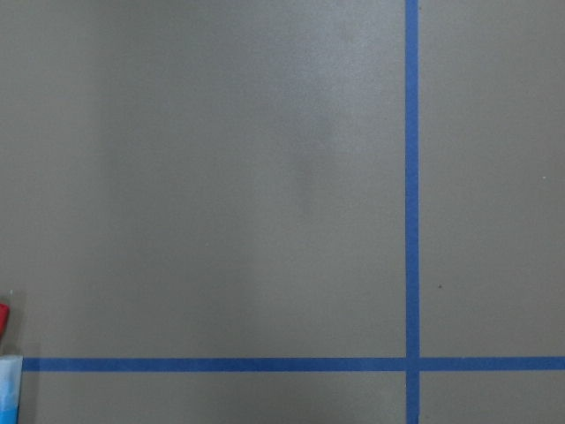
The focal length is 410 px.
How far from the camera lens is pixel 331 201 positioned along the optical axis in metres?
0.309

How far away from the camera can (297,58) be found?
0.315 metres

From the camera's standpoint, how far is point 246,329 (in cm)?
30.4

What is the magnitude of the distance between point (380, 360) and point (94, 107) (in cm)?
29.1

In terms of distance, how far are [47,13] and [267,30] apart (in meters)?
0.174

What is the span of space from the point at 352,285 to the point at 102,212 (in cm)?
19.7

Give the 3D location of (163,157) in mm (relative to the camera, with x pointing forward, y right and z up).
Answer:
(312, -91, 40)

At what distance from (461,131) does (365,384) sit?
0.205 m

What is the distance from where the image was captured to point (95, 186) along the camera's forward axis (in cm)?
31.1

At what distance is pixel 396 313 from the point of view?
305 millimetres

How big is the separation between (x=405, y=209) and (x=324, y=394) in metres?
0.150

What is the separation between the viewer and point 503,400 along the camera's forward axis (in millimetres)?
301

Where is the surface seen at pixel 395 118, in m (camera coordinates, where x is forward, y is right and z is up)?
(0.313, 0.087, 0.070)

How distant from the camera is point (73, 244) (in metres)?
0.308

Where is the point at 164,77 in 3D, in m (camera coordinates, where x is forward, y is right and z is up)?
(0.315, -0.091, 0.103)

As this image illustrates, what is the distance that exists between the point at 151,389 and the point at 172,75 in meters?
0.238

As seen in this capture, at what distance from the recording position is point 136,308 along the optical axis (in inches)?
12.03

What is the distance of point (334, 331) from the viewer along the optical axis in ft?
0.998
